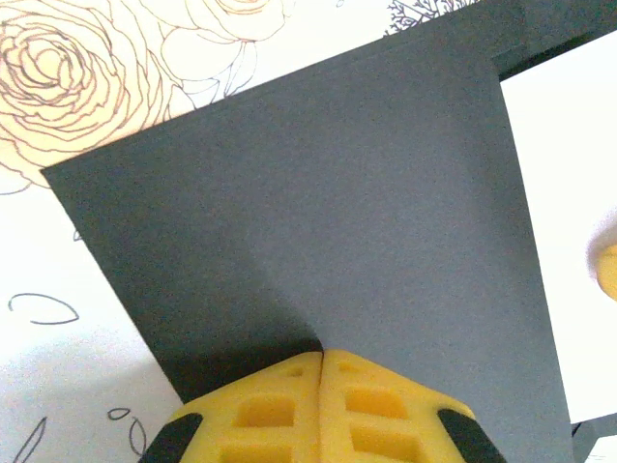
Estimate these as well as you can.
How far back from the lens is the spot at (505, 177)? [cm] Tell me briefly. 10.9 centimeters from the camera.
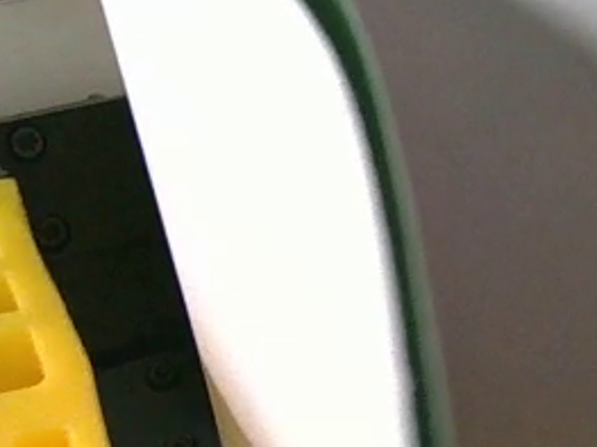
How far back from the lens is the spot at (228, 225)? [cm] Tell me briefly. 9.6 centimeters from the camera.
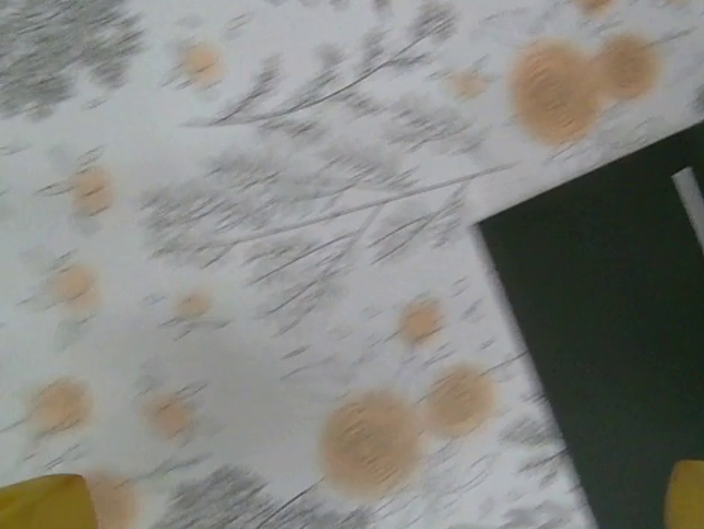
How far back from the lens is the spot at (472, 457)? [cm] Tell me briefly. 24.4 centimeters from the camera.
